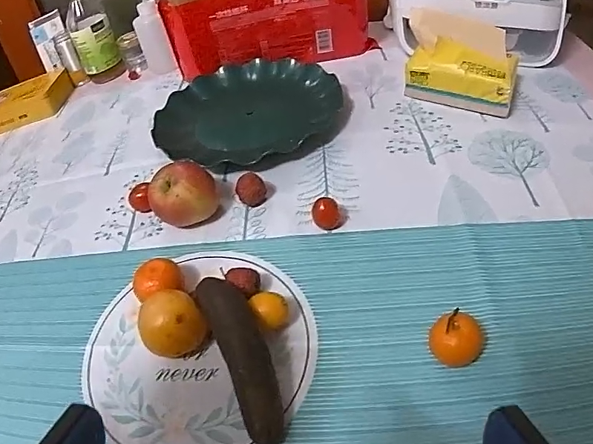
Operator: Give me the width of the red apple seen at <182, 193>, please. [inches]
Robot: 2.6 in
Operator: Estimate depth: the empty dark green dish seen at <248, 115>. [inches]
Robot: 21.9 in
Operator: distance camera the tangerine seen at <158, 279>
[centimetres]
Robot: 37.2 cm
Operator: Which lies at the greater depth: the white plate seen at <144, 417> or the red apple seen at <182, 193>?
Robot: the red apple
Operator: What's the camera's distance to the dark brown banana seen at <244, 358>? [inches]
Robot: 12.1 in
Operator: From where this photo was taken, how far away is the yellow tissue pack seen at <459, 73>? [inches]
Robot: 19.0 in
